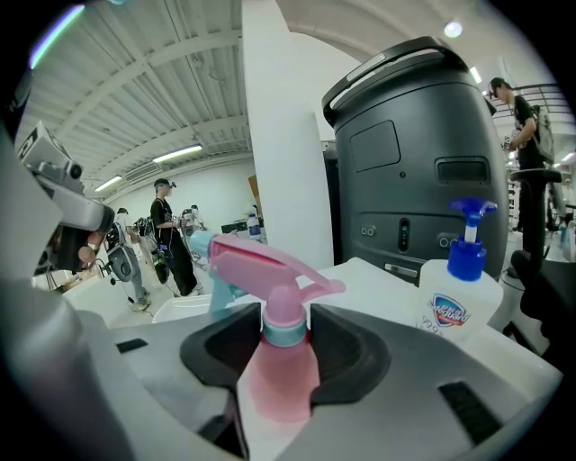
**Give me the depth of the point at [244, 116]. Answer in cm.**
206.9 cm from the camera.

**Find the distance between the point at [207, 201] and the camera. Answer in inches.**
Depth: 129.3 in.

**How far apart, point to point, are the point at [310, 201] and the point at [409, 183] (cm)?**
I'd say 29.9 cm.

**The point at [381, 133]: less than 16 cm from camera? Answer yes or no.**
No

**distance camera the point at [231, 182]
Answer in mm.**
Somewhere near 3335 mm.

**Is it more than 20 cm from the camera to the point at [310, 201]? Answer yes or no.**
Yes

